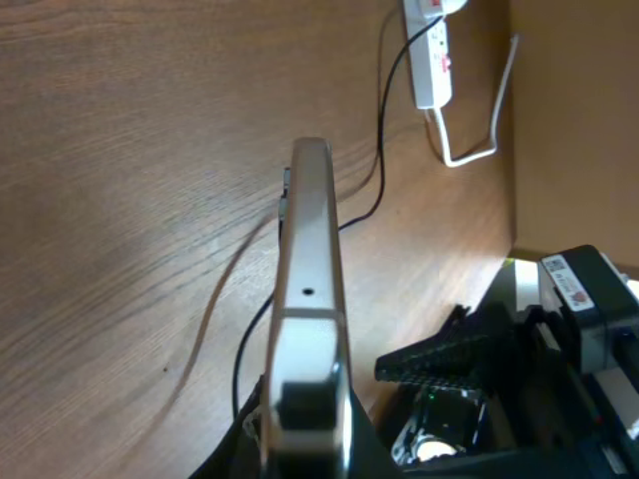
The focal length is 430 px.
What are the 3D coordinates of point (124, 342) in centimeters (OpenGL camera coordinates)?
(-12.1, -6.4, -26.4)

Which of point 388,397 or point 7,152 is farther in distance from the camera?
point 388,397

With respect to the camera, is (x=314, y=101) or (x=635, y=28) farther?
(x=635, y=28)

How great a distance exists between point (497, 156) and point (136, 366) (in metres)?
0.732

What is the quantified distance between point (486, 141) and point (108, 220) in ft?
2.180

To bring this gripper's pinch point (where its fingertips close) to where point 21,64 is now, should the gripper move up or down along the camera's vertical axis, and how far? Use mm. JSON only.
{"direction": "up", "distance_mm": 121}

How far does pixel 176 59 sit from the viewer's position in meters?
0.275

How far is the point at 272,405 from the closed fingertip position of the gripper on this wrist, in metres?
0.030

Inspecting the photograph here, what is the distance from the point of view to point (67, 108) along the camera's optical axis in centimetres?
22.8

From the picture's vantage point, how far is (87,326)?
24.6 cm

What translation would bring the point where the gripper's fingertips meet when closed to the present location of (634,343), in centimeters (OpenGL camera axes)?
(12.2, -0.6, -6.9)

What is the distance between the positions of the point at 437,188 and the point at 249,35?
369 mm

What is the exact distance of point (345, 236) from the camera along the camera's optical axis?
44.2 cm

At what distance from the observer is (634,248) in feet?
2.723

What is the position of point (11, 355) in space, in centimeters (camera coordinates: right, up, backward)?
(-15.8, -6.0, -21.7)

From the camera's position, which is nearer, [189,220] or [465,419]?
[189,220]

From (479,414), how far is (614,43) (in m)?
0.635

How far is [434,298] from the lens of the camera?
63.7 centimetres

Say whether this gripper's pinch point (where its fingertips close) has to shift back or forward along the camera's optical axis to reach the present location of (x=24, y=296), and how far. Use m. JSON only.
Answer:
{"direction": "forward", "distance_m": 0.124}

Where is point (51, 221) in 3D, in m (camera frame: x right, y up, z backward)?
(-0.143, 0.010, -0.226)

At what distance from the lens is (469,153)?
692 mm

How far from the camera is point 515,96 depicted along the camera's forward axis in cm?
84.2

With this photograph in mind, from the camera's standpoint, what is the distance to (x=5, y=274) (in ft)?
0.695

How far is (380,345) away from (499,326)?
0.298 metres

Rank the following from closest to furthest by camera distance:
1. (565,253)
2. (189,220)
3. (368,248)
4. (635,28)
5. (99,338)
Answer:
(565,253)
(99,338)
(189,220)
(368,248)
(635,28)

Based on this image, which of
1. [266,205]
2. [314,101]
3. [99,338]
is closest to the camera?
[99,338]

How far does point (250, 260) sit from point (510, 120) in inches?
27.87
